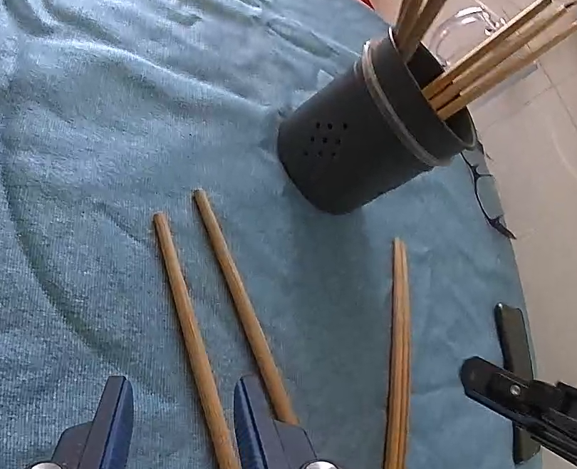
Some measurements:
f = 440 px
- Could you work out the distance between the spot at 368,23 and the spot at 71,37? In metres, please. Just the number.
= 0.419
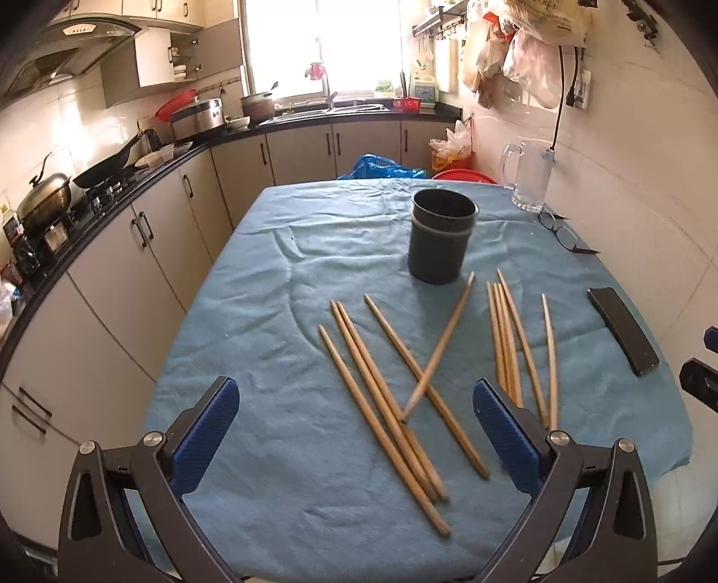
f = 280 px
- Could you work out the distance between the spot at 548,275 and the spot at 342,429? In metres, please. Just the number.
= 0.368
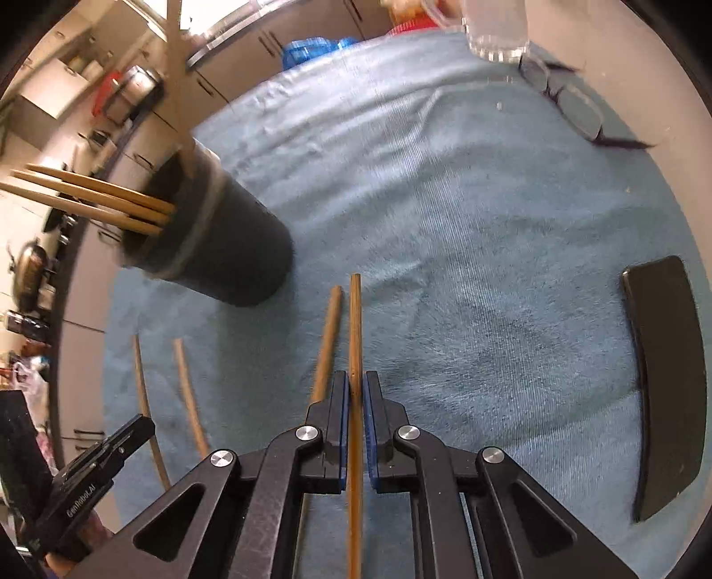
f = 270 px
- Could you work out the distance between the spot at 472,293 and the spot at 379,241? In metres, please. Just the number.
= 0.066
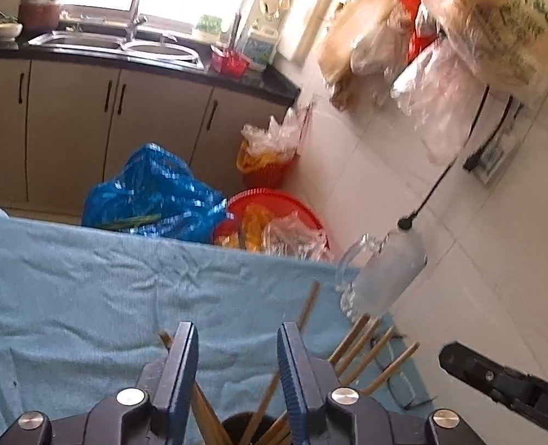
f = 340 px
- Could you work out the distance between the spot at 38,356 and the spot at 328,339? In metres, please. Just the number.
= 0.396
